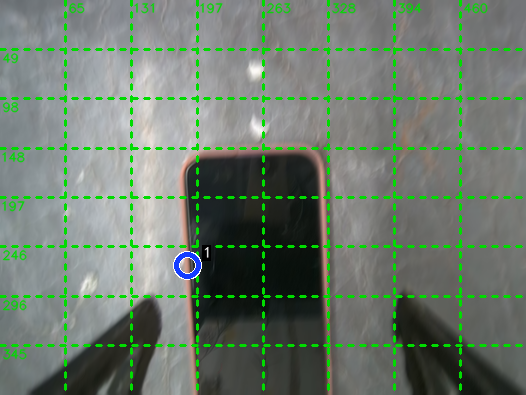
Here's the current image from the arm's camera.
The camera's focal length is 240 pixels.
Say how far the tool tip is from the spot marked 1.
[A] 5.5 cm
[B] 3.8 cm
A
